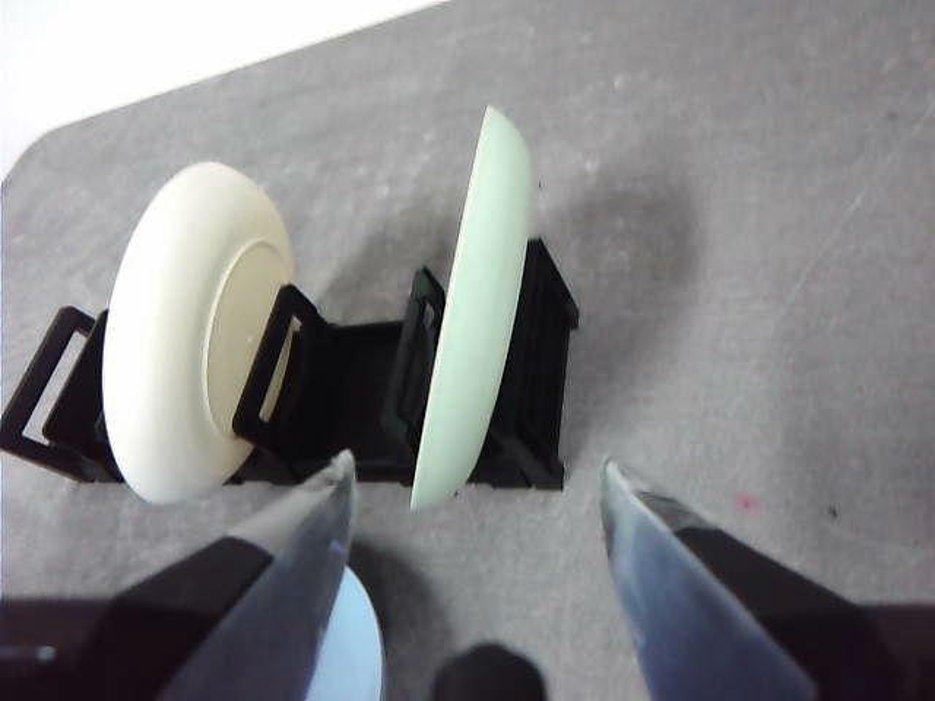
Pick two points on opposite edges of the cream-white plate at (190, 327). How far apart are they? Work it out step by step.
Actual span ~ 18.3 cm
Edges: (150, 501), (230, 166)
Apparent span = sqrt((230 - 150)**2 + (501 - 166)**2) = 344 px
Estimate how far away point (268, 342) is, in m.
0.407
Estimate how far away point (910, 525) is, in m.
0.289
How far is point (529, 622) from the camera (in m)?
0.334
